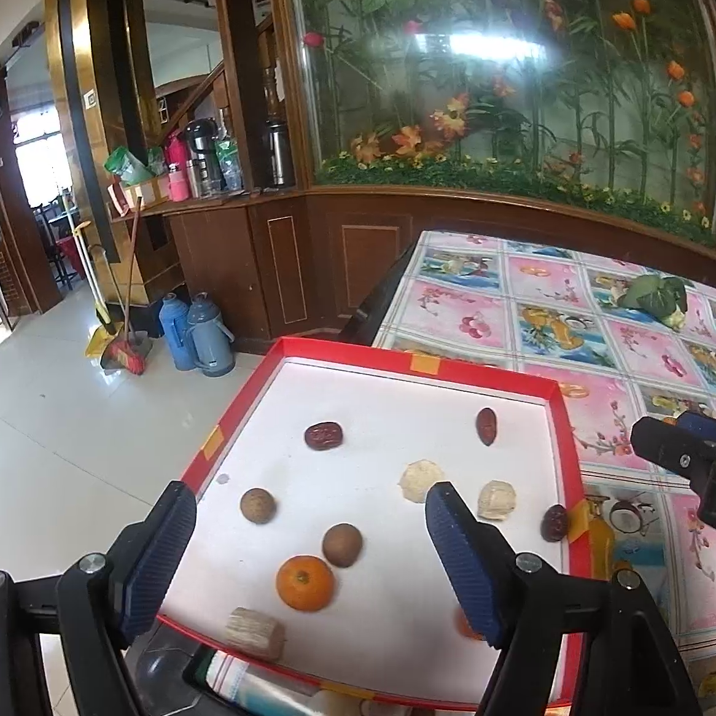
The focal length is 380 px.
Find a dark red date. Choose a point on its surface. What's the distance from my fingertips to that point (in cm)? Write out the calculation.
Where the fingertips would meet: pixel (310, 484), depth ≈ 13.1 cm
Dark red date: pixel (325, 435), depth ≈ 27.4 cm
Forward = object depth - fingertip depth = 27.4 - 13.1 = 14.3 cm
Right of the fingertips ≈ 1.0 cm
Down from the fingertips ≈ 0.2 cm
Distance = √(forward² + right² + down²) = √(14.3² + 1.0² + 0.2²) = 14.3 cm
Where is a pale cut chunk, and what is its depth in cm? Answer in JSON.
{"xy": [255, 632], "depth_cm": 16.0}
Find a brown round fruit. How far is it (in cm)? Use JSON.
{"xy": [258, 506], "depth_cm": 22.7}
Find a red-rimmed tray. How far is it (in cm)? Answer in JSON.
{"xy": [570, 462], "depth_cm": 22.8}
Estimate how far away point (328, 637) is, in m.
0.176
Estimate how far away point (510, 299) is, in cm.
46.9
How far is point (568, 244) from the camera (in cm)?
106.1
